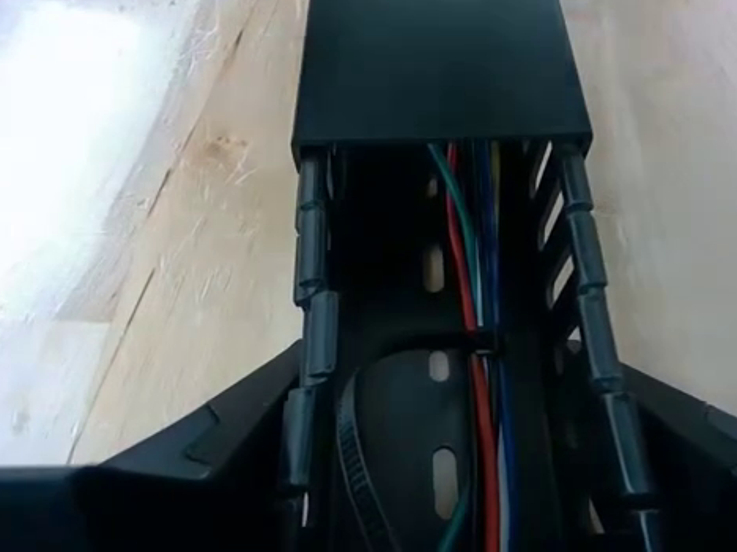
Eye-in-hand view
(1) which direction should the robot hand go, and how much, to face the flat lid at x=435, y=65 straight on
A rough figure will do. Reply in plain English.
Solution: 0 centimeters to the left and 6 centimeters up in the gripper's frame.
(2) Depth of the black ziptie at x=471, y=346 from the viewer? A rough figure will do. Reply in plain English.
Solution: 11 centimeters or so.
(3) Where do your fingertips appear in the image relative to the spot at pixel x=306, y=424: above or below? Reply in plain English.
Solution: In the image, the fingertips are above the spot at pixel x=306, y=424.
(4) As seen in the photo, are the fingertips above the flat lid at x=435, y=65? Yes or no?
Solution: No.
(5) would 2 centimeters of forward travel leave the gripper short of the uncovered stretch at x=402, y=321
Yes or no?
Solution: No
